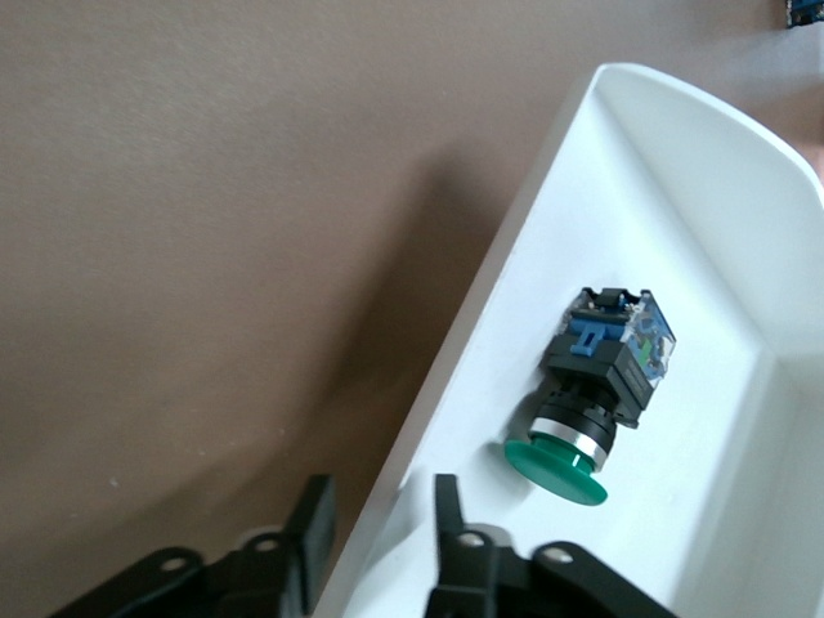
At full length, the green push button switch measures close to 3.6 centimeters.
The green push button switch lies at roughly 17.1 centimeters from the camera.
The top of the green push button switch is 11.0 centimeters above the tabletop.
